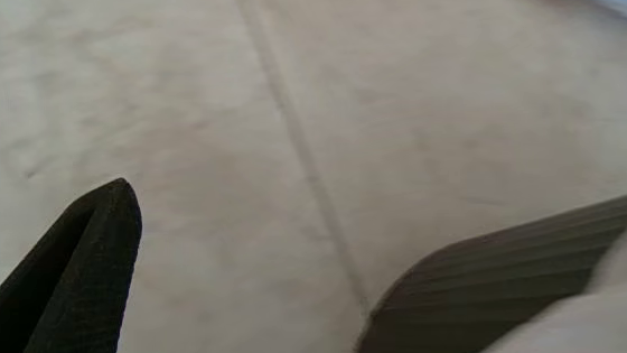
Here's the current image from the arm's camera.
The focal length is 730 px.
Report the depth value at the spot at pixel (291, 202). Reply in plain English. The depth of the spot at pixel (291, 202) is 373 millimetres.
I need to know if the spot at pixel (209, 285) is closer than 230 millimetres to the camera. No.
What distance is there between the spot at pixel (345, 345) and the spot at pixel (291, 202)? Reply in plain English. Straight-line distance, the spot at pixel (345, 345) to the spot at pixel (291, 202): 79 millimetres.
Which is the far one, the spot at pixel (502, 33) or the spot at pixel (383, 319)? Reply in plain English. Of the two, the spot at pixel (502, 33) and the spot at pixel (383, 319), the farther is the spot at pixel (502, 33).
Now find how far the spot at pixel (406, 154) is from the spot at pixel (209, 285). Reply in plain English. Measured point to point, the spot at pixel (209, 285) and the spot at pixel (406, 154) are 129 millimetres apart.
What's the depth to the spot at pixel (345, 345)? Reply in plain English. The camera sees the spot at pixel (345, 345) at a depth of 370 millimetres.
What depth would a depth sensor at the camera report for the spot at pixel (406, 154)? Reply in plain English. The distance between the lens and the spot at pixel (406, 154) is 400 millimetres.
Determine the distance from the spot at pixel (502, 33) to the spot at pixel (383, 319). Reply in plain English. The Euclidean distance from the spot at pixel (502, 33) to the spot at pixel (383, 319) measures 190 millimetres.
